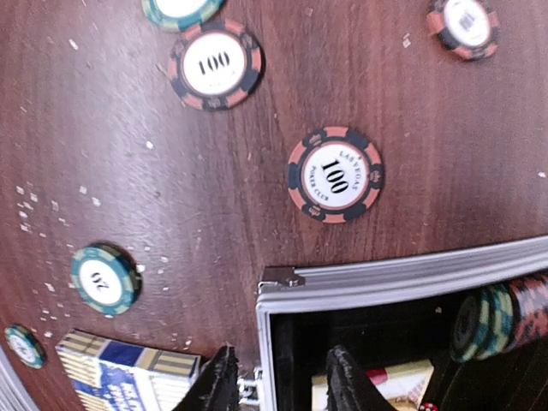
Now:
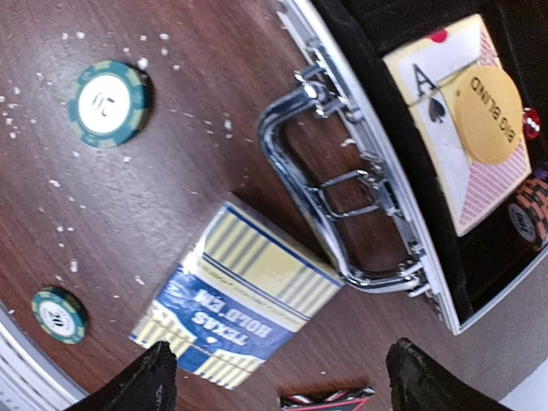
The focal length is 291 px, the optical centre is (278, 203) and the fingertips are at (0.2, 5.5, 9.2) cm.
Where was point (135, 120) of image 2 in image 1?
[127, 300]
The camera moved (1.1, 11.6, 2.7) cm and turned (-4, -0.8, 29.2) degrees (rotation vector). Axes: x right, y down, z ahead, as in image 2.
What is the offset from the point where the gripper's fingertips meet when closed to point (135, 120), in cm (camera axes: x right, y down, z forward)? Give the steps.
In image 1: (127, 300)
Lens distortion: too large to triangulate
Depth by eye ~ 11.1 cm
Right of the camera ~ -6.1 cm
Down from the camera ~ -3.6 cm
From the fingertips = (right, down, depth) - fingertips = (-6.1, -3.6, 11.1) - (0.2, 5.5, 9.2) = (-6.3, -9.1, 1.9) cm
Would closing now pinch that exact spot? no
